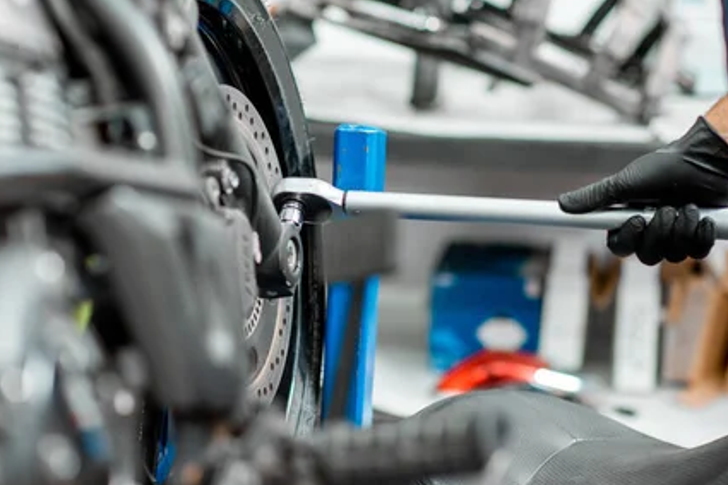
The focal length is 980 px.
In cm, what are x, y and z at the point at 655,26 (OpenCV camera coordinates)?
(59, -44, 202)

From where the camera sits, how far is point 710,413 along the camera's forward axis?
1.91 metres

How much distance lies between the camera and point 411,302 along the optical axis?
2388 mm

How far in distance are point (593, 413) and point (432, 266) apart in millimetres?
1289

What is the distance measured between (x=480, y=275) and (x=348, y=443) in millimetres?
1661

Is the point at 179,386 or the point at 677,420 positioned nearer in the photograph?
the point at 179,386

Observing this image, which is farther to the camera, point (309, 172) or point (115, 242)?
point (309, 172)

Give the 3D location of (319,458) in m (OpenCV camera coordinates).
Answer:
(-0.02, 0.09, 0.43)

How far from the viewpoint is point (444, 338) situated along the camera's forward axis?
2.06 metres

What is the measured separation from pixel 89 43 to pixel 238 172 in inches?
7.9

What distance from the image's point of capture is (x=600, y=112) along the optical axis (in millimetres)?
2113

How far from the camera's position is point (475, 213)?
1.05m

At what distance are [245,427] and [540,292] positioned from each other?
5.31ft

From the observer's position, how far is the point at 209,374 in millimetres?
442

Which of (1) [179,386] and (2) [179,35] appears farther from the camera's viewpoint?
(2) [179,35]

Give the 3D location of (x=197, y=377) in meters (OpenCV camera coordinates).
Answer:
(-0.07, 0.06, 0.44)

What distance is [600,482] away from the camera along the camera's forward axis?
91 cm

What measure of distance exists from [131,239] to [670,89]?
1.82 metres

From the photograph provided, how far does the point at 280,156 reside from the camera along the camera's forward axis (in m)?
1.09

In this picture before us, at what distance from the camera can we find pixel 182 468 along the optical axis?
473 millimetres

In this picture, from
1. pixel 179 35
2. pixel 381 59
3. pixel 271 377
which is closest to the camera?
pixel 179 35

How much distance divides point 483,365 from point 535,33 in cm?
66

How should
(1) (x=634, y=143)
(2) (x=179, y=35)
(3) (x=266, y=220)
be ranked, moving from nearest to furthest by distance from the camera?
1. (2) (x=179, y=35)
2. (3) (x=266, y=220)
3. (1) (x=634, y=143)
